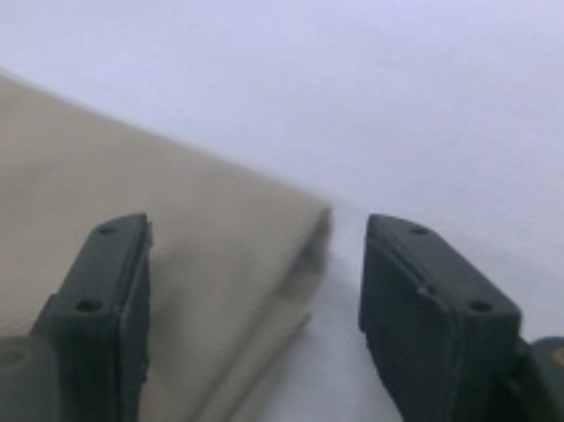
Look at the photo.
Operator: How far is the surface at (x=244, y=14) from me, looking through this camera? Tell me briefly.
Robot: The depth is 0.163 m.
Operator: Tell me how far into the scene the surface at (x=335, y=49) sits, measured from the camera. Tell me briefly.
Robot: The camera is 0.155 m from the surface at (x=335, y=49).
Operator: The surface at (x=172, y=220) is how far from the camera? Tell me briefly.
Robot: Its depth is about 0.112 m.
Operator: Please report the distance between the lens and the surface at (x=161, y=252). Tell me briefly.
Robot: Its depth is about 0.106 m.
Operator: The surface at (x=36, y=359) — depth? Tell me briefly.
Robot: 0.064 m.
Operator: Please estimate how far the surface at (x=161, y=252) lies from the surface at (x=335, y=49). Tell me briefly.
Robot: Somewhere around 0.078 m.
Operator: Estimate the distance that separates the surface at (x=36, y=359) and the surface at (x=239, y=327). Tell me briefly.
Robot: The distance is about 0.038 m.
